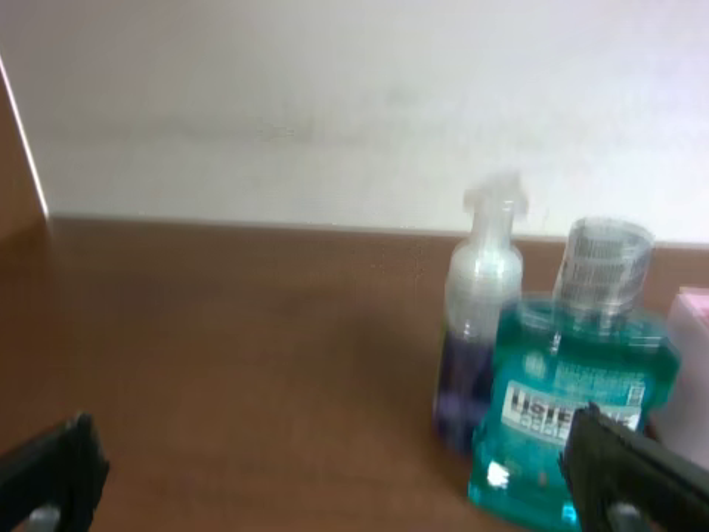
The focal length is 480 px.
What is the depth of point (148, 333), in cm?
44.9
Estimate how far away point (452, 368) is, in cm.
29.5
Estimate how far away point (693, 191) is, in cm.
55.4
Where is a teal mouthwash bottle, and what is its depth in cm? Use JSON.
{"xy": [584, 352], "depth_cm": 21.2}
